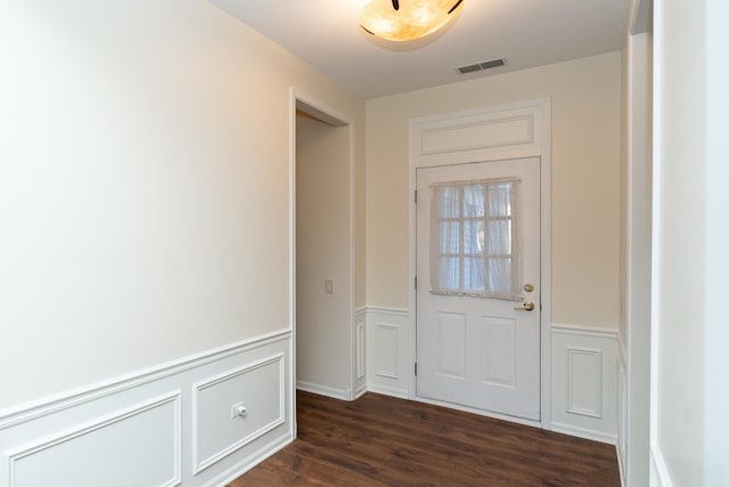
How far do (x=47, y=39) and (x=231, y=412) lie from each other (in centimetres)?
203

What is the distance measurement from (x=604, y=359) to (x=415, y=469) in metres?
1.54

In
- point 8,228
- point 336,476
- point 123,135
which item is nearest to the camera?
point 8,228

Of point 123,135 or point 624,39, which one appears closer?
point 123,135

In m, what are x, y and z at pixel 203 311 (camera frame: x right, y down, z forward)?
(-0.89, 0.38, 2.21)

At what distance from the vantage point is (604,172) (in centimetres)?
284

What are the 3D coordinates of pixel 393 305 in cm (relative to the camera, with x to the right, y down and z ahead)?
(27, 57, 368)

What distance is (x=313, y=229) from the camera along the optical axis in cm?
372

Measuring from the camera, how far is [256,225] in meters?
2.55

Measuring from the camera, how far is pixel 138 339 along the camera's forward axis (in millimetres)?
1882

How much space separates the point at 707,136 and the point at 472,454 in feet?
8.25

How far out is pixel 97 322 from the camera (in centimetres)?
172

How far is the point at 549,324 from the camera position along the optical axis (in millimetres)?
3014

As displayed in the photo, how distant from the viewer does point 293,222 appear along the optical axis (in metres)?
2.84

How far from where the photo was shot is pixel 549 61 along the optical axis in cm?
294

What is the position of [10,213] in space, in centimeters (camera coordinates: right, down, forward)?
(-129, -11, 146)

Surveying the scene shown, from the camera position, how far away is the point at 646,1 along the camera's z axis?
1.80 m

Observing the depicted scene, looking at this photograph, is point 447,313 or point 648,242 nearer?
point 648,242

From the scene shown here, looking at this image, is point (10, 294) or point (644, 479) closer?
point (10, 294)

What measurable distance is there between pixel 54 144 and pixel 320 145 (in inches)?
90.4

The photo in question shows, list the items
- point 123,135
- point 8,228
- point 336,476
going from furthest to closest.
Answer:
point 336,476 → point 123,135 → point 8,228

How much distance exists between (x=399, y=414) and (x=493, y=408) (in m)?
0.76

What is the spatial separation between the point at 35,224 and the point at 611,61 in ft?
11.3
